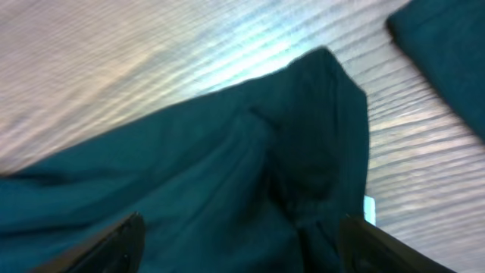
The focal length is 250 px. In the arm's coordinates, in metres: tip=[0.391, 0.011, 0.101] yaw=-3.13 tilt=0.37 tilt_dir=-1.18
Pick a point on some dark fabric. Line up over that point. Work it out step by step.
Dark fabric: pixel (236, 167)
Where the gripper would land: (259, 166)
Offset right in the image ≈ -0.019 m
Offset up in the image ≈ -0.003 m
Image right, in the arm's axes = (cos(yaw), sin(yaw)) = (cos(-3.13), sin(-3.13)) = (-1.000, -0.012)
Image up, in the arm's axes = (-sin(yaw), cos(yaw)) = (0.012, -1.000)
Move = offset right × image right + offset up × image up = -0.019 × (-1.000, -0.012) + (-0.003) × (0.012, -1.000) = (0.019, 0.003) m
New position = tip + move = (0.391, 0.011) + (0.019, 0.003) = (0.410, 0.014) m
Distance to move = √(0.019² + 0.003²) = 0.019 m
Lined up before the move (within 0.02 m)? 0.019 < 0.02, so yes
